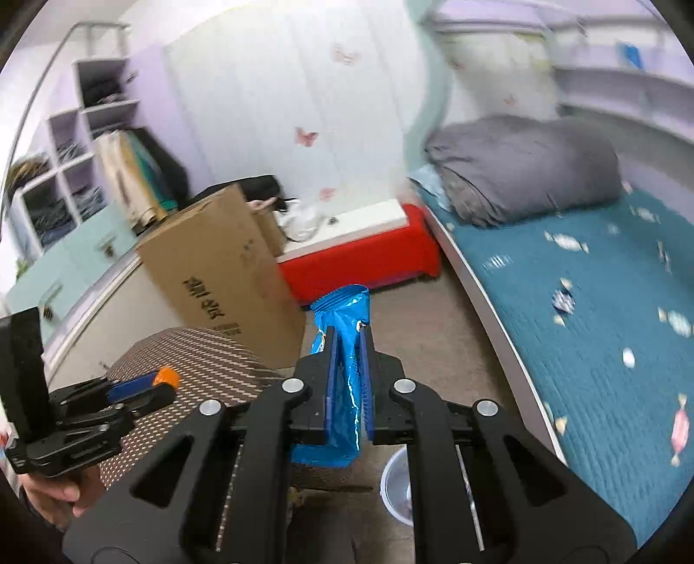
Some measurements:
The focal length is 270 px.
> How far away does the spot at pixel (250, 310) sit from the point where this was shot?
about 105.0 cm
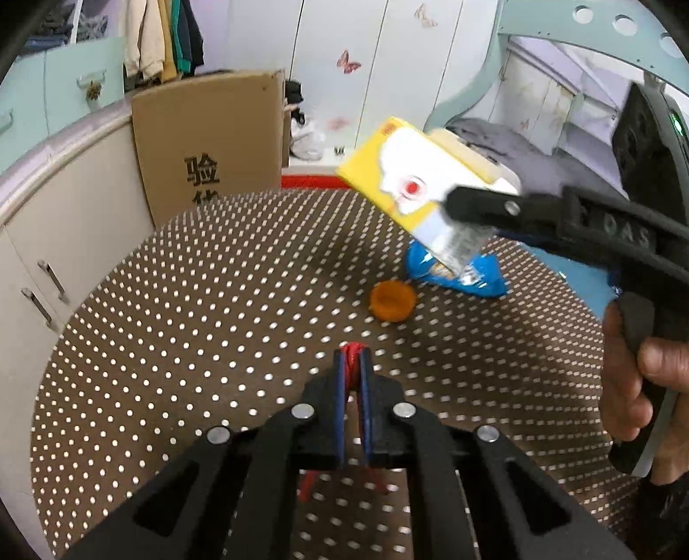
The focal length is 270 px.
> How far away does the spot at pixel (558, 369) sit from the point where this was shot?
about 17.1 cm
